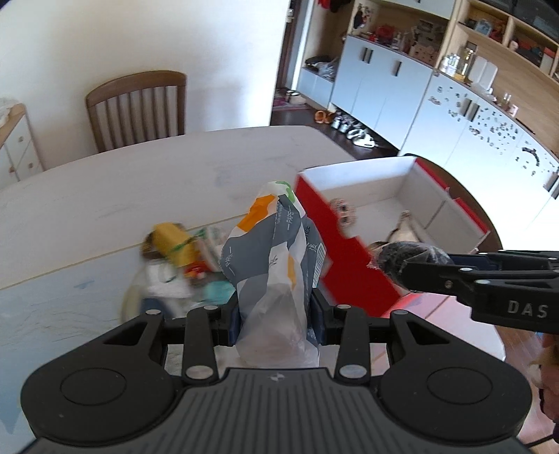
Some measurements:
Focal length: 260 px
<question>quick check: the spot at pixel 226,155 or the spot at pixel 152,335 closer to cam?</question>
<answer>the spot at pixel 152,335</answer>
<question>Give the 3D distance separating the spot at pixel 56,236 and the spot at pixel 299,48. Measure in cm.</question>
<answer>311.0 centimetres</answer>
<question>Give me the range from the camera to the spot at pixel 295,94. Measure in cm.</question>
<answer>271.1 centimetres</answer>
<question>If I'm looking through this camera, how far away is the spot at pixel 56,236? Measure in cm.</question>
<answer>33.3 centimetres</answer>
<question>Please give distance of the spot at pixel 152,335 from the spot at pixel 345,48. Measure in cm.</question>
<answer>279.0 centimetres</answer>
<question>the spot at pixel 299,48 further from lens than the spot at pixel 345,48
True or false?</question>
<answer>true</answer>
